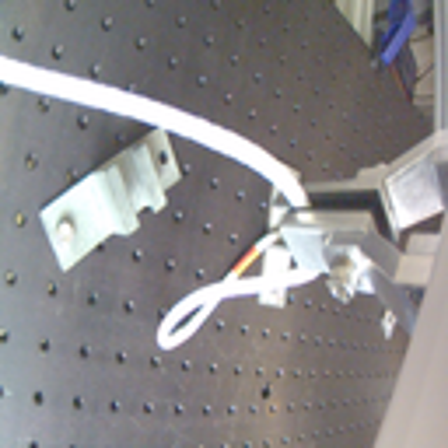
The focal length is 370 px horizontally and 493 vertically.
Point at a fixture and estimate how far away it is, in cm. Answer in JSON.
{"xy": [117, 201], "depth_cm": 18.7}
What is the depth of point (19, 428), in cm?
17.9
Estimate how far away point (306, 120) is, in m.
0.323
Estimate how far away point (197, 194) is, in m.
0.251
